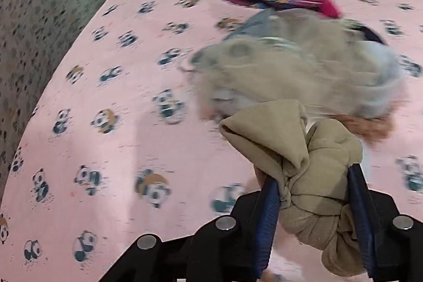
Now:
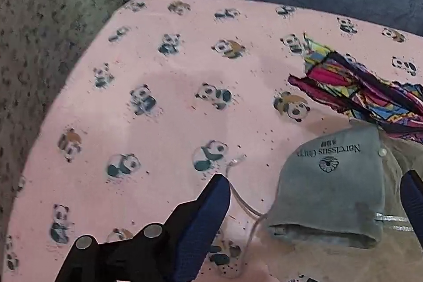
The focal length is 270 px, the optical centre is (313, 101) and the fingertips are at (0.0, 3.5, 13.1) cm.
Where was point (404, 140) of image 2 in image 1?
[292, 13]
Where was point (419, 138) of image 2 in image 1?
[305, 12]
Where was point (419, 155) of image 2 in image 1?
[304, 20]
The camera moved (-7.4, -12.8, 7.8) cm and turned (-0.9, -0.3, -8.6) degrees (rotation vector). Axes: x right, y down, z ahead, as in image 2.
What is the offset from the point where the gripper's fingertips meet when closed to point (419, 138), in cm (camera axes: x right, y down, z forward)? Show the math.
In image 1: (305, 12)
Lens distortion: small
With the camera's turn undone = (305, 12) rotated by (0.9, 0.3, 8.6) degrees = (320, 7)
Shift in y = 7 - 138 = -131 px
Pixels from centre = 7 - 101 = -94 px
Depth = (focal length * move down - pixels from centre * move ahead) / shift = (270 * (-12.8) - (-94) * 7.8) / (-131) = (-3456 - (-733.2)) / (-131) = -2722.8 / (-131) = 20.8 cm
Right of the camera ≈ 8.7 cm
Down from the camera ≈ 3.0 cm
From the fingertips = (right, down, depth) - fingertips = (8.7, 3.0, 20.8) - (0.0, 3.5, 13.1) = (8.7, -0.5, 7.7) cm
Between the fingers? no
